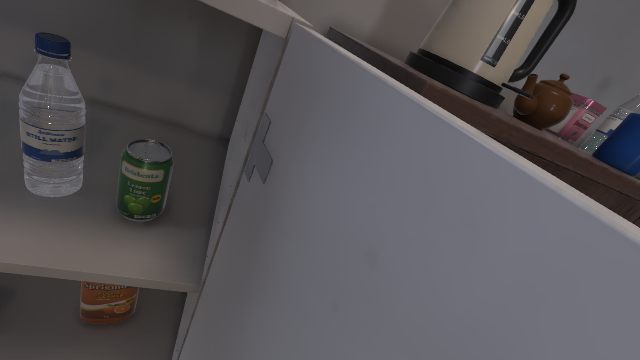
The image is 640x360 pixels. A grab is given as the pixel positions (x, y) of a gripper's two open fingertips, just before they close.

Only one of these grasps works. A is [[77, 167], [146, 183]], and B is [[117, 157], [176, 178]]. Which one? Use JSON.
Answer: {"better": "B", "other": "slips"}

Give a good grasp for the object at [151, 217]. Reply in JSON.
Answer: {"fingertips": [[110, 162], [180, 172]]}

